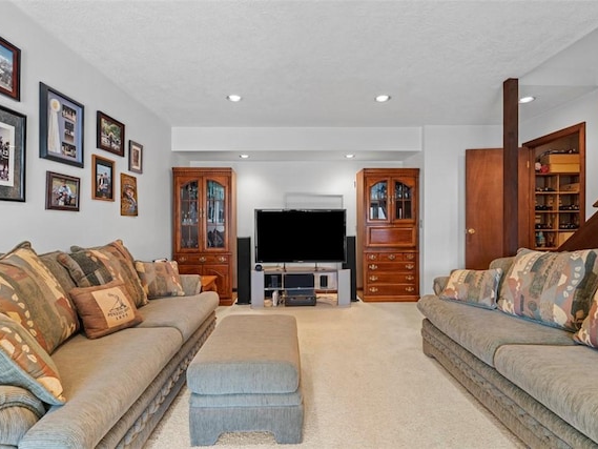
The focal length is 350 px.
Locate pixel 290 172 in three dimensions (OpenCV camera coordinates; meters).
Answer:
(-0.13, -0.82, 5.50)

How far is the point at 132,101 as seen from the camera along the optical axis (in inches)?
139

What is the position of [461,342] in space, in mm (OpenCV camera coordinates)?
(1003, 725, 2130)

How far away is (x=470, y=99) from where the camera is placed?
12.0 feet

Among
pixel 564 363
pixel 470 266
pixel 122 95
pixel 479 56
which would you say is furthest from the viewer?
pixel 470 266

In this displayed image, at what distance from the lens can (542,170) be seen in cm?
515

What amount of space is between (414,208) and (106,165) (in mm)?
3814

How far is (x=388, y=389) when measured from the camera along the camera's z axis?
2263 mm

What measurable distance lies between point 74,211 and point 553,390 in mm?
3093

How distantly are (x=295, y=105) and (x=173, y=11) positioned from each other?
1.87 m

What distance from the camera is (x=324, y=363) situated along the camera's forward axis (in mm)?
2667

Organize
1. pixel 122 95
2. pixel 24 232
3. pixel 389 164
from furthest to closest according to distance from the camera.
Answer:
1. pixel 389 164
2. pixel 122 95
3. pixel 24 232

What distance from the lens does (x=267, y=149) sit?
472 centimetres

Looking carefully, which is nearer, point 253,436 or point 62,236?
point 253,436

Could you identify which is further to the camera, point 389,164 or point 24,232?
point 389,164

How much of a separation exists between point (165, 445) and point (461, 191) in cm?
439

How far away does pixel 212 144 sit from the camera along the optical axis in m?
4.70

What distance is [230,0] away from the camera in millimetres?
1970

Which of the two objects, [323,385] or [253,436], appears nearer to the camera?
[253,436]

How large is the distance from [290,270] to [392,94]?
8.33ft

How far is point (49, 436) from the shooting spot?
104cm

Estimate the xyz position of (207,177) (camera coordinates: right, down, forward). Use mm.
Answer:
(-1242, -643, 4678)

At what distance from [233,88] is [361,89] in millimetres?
1225
